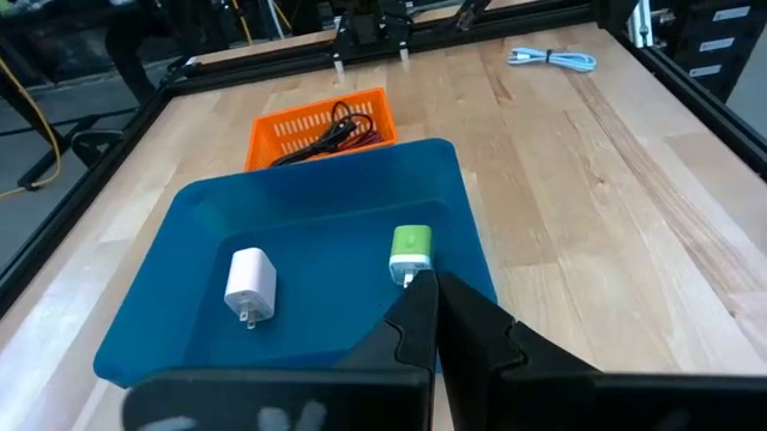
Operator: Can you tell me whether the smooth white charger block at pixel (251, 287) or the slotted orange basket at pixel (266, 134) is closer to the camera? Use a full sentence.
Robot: Comparing the smooth white charger block at pixel (251, 287) with the slotted orange basket at pixel (266, 134), the nearer to the camera is the smooth white charger block.
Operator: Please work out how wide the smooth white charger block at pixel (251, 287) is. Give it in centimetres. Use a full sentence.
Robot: The width across the smooth white charger block at pixel (251, 287) works out to 4.2 centimetres.
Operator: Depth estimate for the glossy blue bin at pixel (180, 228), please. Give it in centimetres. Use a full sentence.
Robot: The camera is separated from the glossy blue bin at pixel (180, 228) by 34.0 centimetres.
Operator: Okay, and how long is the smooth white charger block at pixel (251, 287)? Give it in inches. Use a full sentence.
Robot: Measured along its longest side, the smooth white charger block at pixel (251, 287) is about 2.5 inches.
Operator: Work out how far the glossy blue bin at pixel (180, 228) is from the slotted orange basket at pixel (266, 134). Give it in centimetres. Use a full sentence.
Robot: The vector from the glossy blue bin at pixel (180, 228) to the slotted orange basket at pixel (266, 134) has a length of 16.4 centimetres.
